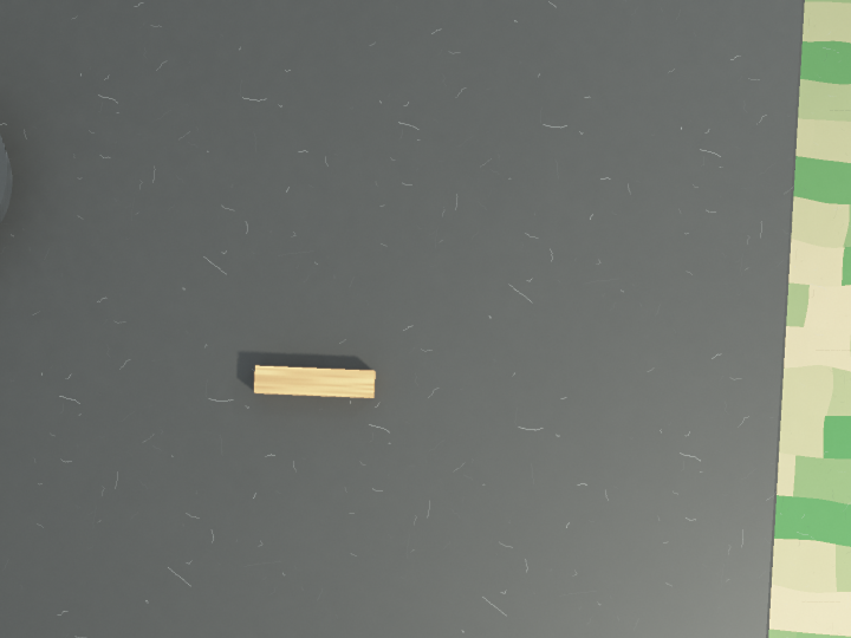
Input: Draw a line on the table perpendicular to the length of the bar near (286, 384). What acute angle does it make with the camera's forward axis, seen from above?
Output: approx. 2 degrees
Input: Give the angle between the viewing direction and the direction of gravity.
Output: approx. 6 degrees
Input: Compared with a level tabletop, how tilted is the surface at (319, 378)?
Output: approx. 0 degrees
